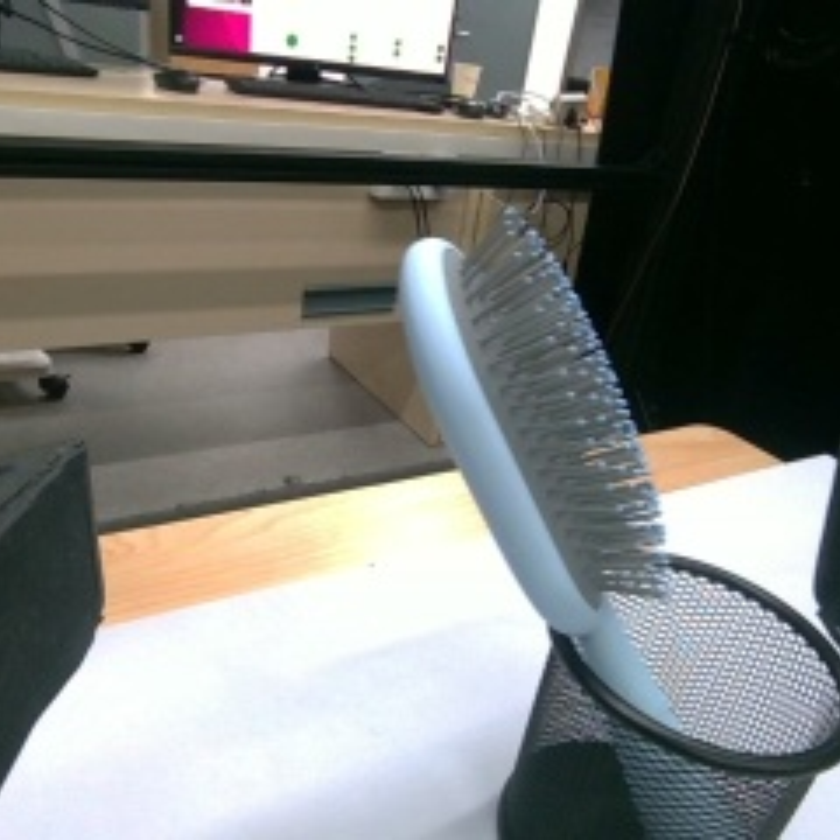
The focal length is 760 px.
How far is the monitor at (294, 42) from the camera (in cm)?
167.4
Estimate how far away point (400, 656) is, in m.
0.342
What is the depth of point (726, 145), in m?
1.303
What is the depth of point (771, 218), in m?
1.419
